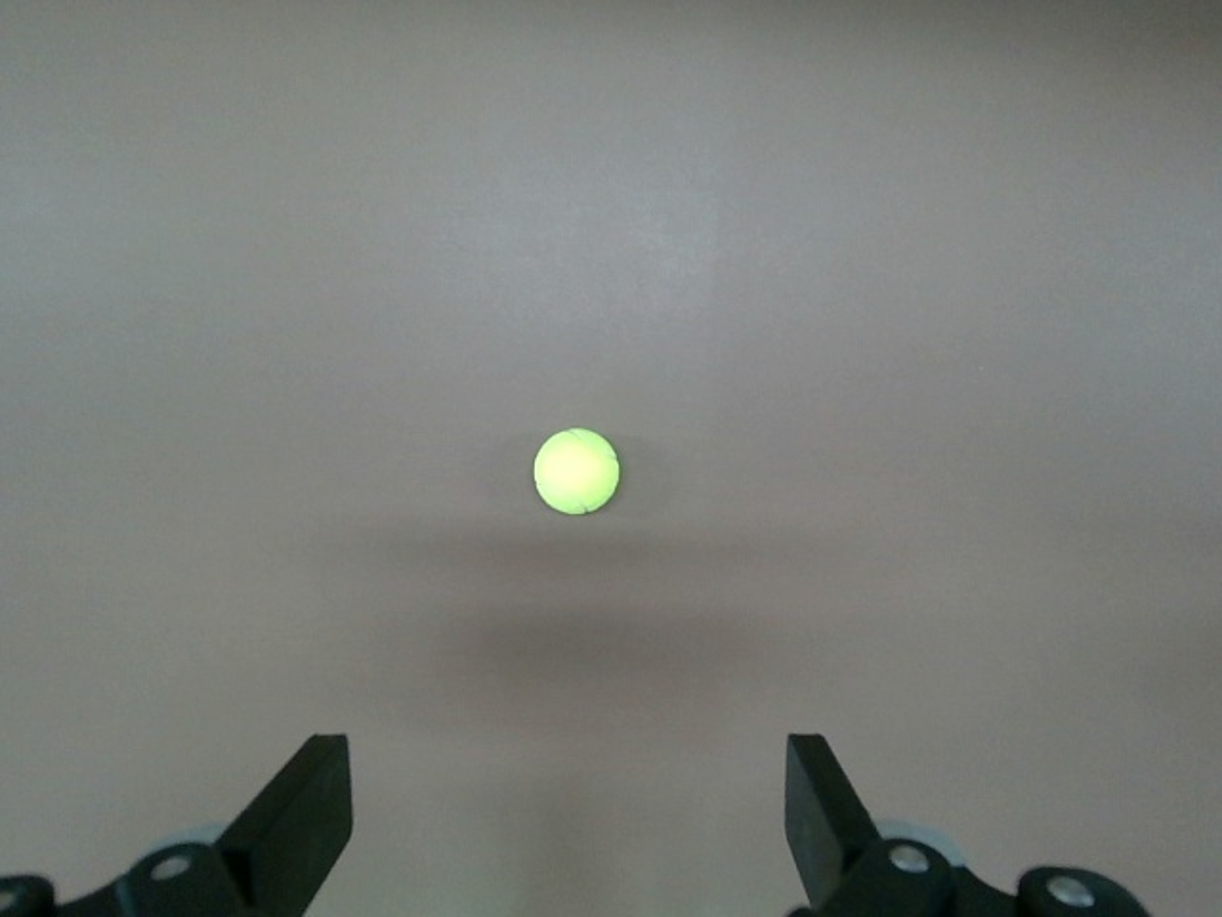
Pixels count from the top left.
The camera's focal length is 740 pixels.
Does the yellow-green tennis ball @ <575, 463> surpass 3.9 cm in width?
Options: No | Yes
Yes
